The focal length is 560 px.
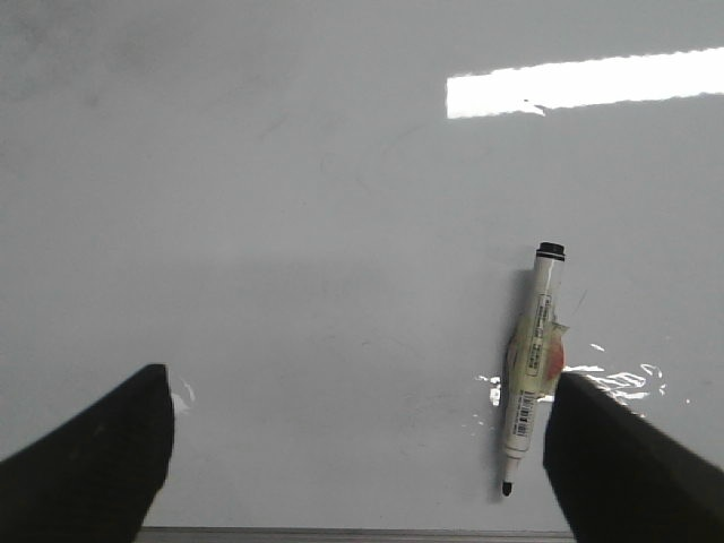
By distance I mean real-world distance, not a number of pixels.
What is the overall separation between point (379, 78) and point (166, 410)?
0.283 m

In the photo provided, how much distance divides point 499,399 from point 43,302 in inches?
11.30

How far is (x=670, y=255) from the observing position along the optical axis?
1.068ft

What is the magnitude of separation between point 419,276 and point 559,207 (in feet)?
0.305

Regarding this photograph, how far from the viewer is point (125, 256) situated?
0.354 m

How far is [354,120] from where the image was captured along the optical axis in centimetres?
35.0

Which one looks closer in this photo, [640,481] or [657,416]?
[640,481]

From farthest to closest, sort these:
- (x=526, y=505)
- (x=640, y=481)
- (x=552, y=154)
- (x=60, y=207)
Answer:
(x=60, y=207), (x=552, y=154), (x=526, y=505), (x=640, y=481)

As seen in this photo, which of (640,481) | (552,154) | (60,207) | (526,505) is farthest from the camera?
(60,207)

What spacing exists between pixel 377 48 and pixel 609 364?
236 millimetres

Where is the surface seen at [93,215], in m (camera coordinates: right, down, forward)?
(-0.172, -0.021, 0.359)

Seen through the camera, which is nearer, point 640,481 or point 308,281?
point 640,481

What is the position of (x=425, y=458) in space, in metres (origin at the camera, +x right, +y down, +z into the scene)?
(0.036, 0.121, 0.323)

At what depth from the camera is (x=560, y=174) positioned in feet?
1.101

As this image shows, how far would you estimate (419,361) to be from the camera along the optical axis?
330 mm

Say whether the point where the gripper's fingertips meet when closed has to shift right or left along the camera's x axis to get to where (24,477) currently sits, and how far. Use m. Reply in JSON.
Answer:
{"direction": "left", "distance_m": 0.044}

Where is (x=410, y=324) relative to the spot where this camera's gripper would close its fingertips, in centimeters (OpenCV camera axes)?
(2.9, 1.2, 21.7)

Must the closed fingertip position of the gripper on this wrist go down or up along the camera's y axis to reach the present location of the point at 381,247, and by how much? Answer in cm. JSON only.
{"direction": "up", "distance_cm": 3.4}

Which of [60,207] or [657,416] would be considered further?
[60,207]

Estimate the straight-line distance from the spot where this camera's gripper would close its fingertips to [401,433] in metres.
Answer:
0.224

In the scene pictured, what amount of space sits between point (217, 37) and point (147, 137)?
79 millimetres

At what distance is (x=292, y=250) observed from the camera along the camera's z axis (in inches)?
13.56

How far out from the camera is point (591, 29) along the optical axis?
34.3cm

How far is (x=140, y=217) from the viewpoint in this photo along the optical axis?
0.356m

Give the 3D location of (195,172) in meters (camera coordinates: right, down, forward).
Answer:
(-0.107, -0.049, 0.356)

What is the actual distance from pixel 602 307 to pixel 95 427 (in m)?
0.298

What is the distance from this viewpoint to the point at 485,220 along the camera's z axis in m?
0.336
